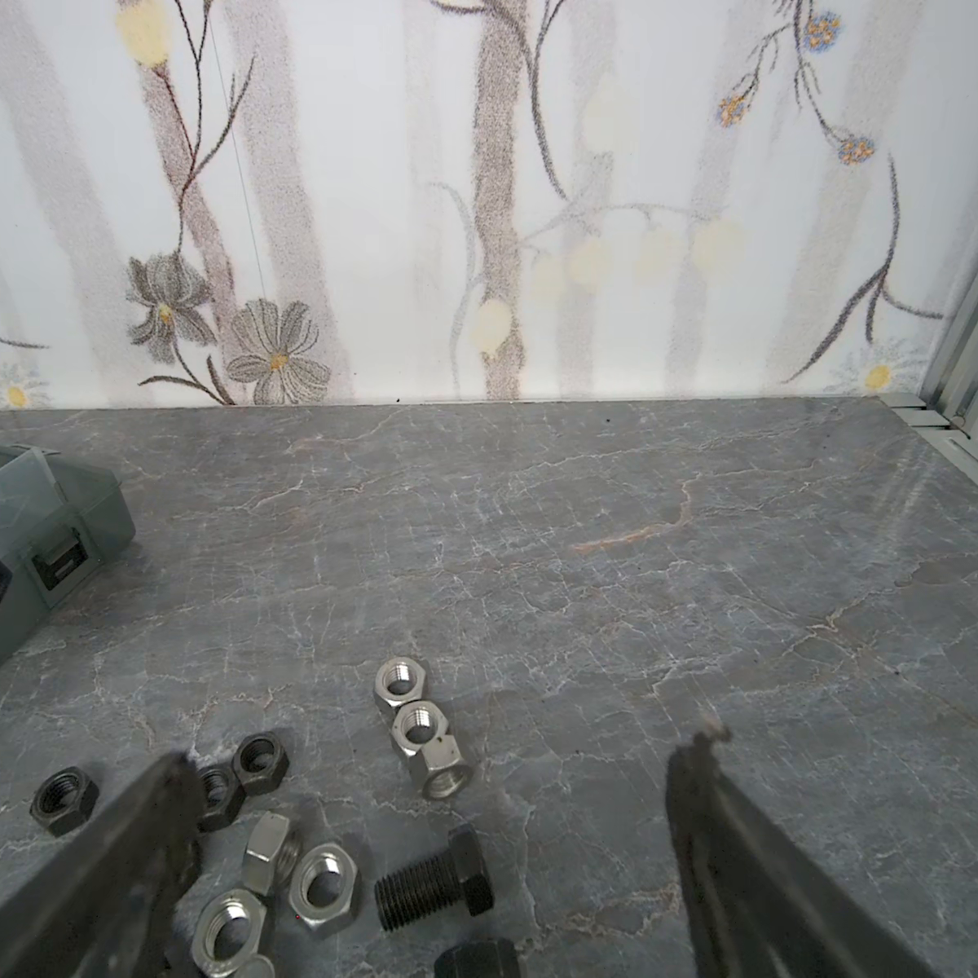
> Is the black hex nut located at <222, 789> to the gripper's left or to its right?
left
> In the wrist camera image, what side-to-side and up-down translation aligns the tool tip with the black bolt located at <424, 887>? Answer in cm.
right: 0.1 / down: 12.3
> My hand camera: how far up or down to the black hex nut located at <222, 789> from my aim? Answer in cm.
down: 13.5
